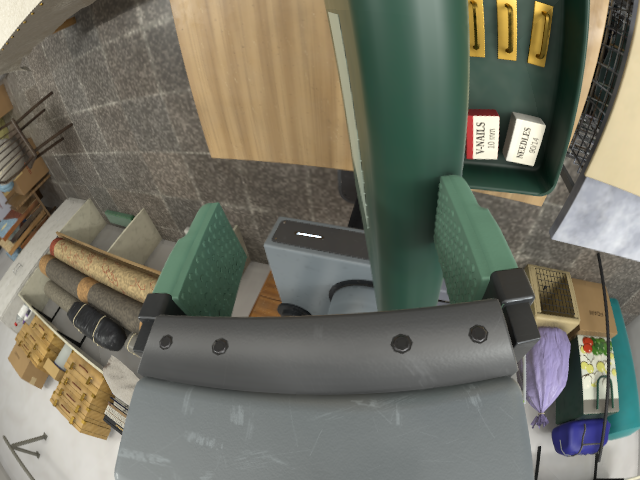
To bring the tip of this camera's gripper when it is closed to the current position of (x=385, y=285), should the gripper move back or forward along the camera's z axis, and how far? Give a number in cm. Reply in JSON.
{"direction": "forward", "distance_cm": 4.8}

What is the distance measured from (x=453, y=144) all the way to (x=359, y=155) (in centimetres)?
9.4

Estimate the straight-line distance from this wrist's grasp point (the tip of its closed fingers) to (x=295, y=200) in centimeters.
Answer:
154.9

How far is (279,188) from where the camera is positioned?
162.5 cm

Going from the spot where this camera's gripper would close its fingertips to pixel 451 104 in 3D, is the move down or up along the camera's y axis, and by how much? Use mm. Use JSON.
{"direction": "up", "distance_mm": 39}

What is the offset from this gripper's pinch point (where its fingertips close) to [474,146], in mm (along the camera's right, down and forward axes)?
(221, -128, 243)

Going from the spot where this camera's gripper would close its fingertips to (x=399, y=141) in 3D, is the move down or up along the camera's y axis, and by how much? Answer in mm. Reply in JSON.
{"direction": "up", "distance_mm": 28}

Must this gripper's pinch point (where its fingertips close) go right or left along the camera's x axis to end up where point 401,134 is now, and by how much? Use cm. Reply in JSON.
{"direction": "right", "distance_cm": 2.5}

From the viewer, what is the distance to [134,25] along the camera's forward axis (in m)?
1.020

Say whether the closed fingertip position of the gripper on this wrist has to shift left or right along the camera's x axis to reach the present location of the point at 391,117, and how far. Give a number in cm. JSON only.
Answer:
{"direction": "right", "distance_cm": 2.1}

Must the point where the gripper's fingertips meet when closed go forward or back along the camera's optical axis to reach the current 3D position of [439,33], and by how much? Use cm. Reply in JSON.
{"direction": "back", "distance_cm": 6.0}

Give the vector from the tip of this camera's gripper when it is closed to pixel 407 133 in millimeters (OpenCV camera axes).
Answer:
(27, -30, -32)

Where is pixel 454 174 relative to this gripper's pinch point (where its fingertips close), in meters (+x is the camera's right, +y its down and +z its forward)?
(0.052, -0.019, -0.018)

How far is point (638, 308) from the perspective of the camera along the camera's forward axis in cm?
130.2

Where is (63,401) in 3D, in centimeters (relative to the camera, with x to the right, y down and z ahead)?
(-164.6, 103.6, 116.3)

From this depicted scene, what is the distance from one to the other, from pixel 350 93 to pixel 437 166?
8.5cm

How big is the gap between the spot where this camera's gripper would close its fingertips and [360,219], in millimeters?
833

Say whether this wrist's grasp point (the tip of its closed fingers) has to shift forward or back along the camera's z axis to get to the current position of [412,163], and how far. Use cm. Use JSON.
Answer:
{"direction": "back", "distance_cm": 2.4}

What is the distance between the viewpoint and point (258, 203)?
5.802 feet

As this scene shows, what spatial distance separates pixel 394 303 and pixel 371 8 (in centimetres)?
16.4
